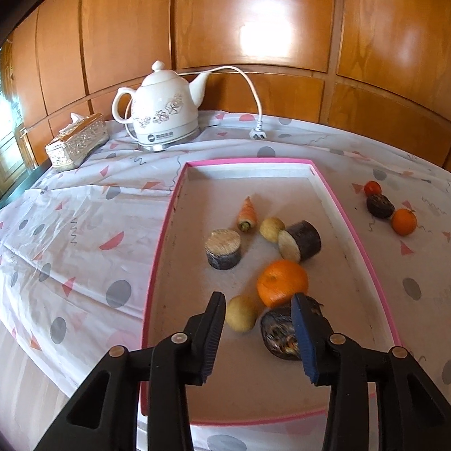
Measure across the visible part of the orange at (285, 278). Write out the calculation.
True size ~ 4.0 cm
Endpoints: (257, 292), (305, 270)
Size in the image = sqrt((305 - 257)**2 + (292 - 270)**2) = 53 px
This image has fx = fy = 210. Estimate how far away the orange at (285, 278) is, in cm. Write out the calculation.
Depth = focal length * true size / size in the image = 210 * 4.0 / 53 = 15.8 cm
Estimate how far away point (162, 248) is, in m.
0.184
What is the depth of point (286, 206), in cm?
26.0
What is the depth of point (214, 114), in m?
0.449
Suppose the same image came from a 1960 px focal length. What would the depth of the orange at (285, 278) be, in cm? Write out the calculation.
Depth = focal length * true size / size in the image = 1960 * 4.0 / 53 = 147.9 cm
